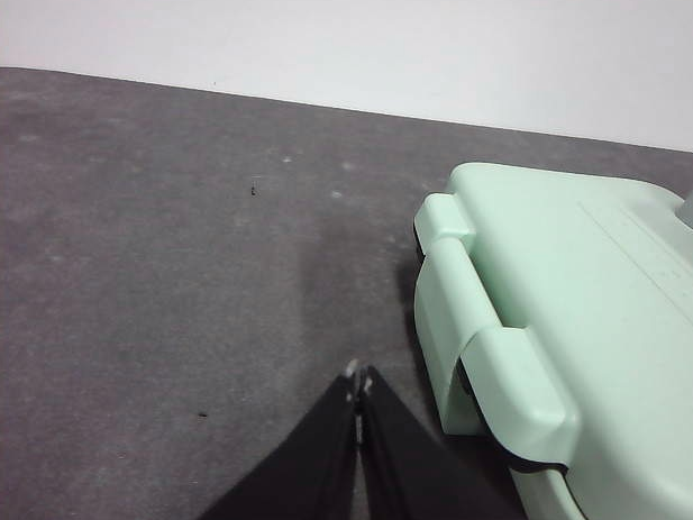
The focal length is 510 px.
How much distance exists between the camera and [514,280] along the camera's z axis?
237mm

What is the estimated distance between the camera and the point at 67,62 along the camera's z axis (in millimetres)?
629

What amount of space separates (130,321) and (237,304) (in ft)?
0.200

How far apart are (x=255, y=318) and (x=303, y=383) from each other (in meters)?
0.058

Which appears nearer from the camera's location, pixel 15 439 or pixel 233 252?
pixel 15 439

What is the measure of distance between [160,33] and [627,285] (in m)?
0.593

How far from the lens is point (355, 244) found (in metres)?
0.402

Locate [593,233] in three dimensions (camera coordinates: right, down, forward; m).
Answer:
(0.136, -0.015, 0.279)

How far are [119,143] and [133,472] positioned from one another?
360mm

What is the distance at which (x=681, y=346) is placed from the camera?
201 mm

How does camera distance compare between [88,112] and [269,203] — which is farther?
[88,112]

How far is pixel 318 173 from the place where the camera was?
1.659ft

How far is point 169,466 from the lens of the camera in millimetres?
225

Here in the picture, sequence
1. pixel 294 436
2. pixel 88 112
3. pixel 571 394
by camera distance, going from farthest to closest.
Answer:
pixel 88 112, pixel 571 394, pixel 294 436

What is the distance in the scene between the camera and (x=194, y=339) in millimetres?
290

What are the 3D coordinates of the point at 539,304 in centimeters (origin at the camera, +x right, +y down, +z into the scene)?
(8.4, 2.0, 22.0)

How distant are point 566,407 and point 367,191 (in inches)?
13.18

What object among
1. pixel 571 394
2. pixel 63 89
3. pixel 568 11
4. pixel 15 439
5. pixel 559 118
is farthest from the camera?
pixel 559 118

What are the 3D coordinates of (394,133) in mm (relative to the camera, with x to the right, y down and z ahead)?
(61, -160, 641)

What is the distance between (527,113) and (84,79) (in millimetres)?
584

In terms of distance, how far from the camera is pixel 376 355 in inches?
11.81

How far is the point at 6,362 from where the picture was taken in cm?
26.0

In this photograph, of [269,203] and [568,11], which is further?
[568,11]
